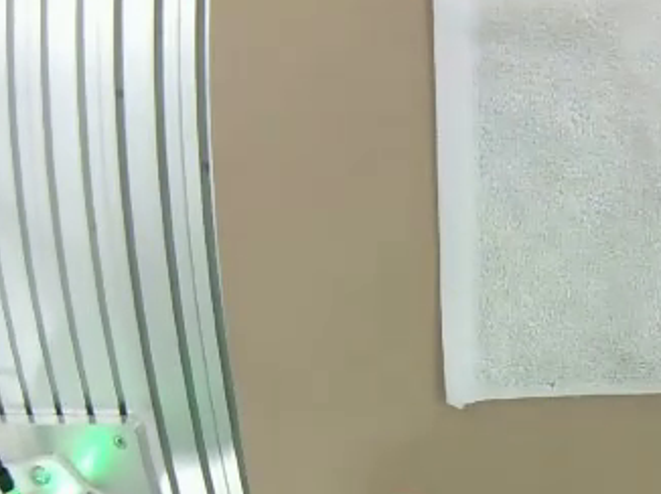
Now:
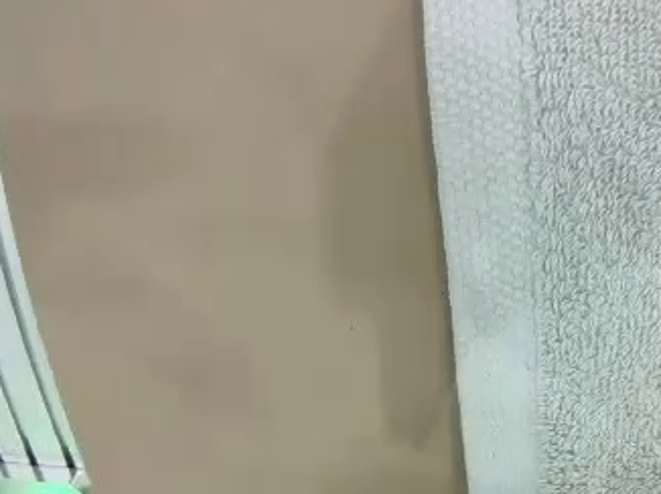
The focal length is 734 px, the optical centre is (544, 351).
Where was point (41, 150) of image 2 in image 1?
[247, 172]
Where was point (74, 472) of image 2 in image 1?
[125, 417]
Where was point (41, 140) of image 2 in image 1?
[248, 167]
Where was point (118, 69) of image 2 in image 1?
[298, 139]
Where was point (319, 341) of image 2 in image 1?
[382, 270]
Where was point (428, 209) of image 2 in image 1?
[437, 211]
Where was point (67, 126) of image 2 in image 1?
[265, 162]
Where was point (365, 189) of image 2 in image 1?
[411, 201]
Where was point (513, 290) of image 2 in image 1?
[472, 247]
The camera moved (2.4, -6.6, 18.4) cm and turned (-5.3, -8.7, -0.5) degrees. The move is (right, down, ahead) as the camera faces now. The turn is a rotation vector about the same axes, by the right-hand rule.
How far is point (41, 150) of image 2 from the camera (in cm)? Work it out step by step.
Match in image 1: (247, 172)
Lens distortion: too large to triangulate
Depth by eye: about 12.9 cm
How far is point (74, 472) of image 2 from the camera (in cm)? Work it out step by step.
Match in image 1: (125, 417)
Lens distortion: too large to triangulate
Depth by eye: about 34.3 cm
